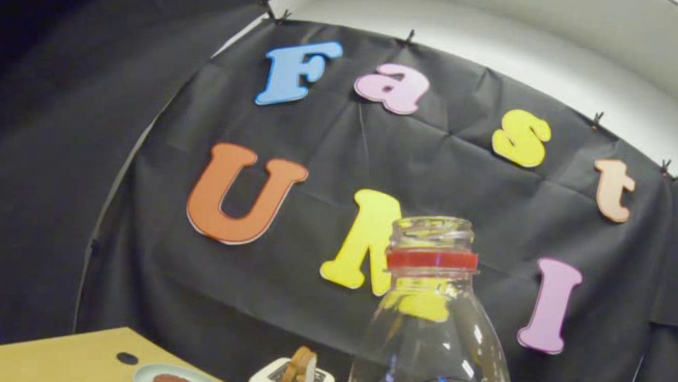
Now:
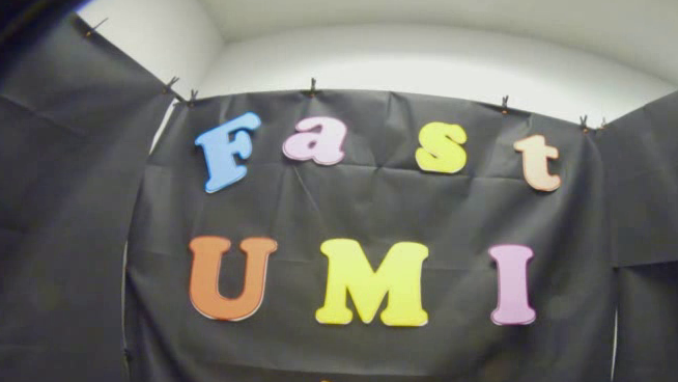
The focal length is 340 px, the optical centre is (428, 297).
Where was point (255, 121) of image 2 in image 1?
[337, 51]
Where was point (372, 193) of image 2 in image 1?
[433, 158]
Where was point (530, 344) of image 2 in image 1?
[543, 377]
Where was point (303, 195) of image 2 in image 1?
[357, 136]
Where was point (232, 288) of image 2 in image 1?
[238, 206]
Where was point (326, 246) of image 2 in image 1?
[361, 195]
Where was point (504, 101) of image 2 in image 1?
[597, 117]
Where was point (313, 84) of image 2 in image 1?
[411, 36]
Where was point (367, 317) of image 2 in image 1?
[379, 288]
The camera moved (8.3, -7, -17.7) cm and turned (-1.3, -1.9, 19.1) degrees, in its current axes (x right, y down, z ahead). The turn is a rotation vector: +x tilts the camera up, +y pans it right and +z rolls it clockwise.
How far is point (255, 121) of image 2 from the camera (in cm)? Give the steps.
In image 1: (337, 51)
Lens distortion: too large to triangulate
Estimated depth ≈ 101.6 cm
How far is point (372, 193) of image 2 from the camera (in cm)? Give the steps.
In image 1: (433, 158)
Lens distortion: too large to triangulate
Estimated depth ≈ 105.8 cm
